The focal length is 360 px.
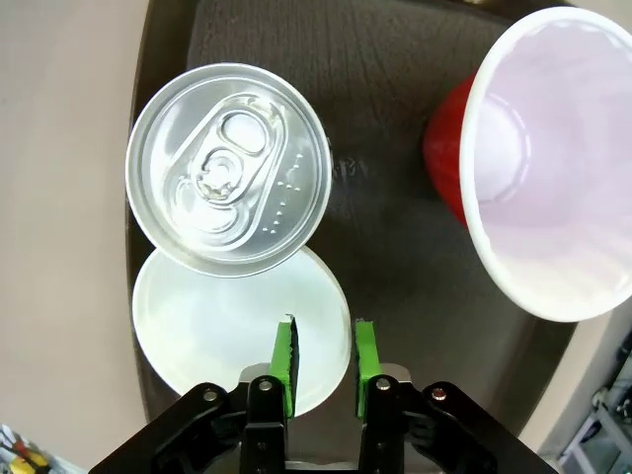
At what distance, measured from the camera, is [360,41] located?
0.170m

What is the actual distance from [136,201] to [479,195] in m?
0.173

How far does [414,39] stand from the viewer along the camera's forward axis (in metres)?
0.168

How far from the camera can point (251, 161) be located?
77 mm

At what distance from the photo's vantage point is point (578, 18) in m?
0.075

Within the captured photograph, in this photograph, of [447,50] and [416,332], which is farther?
[416,332]

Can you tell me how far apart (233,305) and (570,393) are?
28.7cm

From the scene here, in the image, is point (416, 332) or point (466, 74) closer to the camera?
point (466, 74)

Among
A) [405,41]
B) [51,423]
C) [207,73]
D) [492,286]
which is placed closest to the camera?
[207,73]

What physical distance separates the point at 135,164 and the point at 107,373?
255mm

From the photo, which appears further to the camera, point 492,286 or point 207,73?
point 492,286

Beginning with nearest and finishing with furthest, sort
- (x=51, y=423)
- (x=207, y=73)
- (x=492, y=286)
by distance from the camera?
(x=207, y=73), (x=492, y=286), (x=51, y=423)

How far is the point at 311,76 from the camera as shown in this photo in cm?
17.7

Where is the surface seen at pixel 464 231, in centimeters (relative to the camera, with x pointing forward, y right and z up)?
(19.9, 8.4, 0.8)

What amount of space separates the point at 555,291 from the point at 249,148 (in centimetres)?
10.1

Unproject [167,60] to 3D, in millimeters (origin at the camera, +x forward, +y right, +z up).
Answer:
(169, -85, 103)

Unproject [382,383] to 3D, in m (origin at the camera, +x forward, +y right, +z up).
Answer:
(0.103, 0.019, -0.042)

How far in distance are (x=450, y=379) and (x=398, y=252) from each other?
0.351 feet

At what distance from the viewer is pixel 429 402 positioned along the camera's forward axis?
0.307 feet

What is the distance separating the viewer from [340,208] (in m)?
0.199

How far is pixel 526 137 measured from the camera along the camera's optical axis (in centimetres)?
17.5

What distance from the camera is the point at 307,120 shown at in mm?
76

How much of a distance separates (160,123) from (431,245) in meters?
0.165
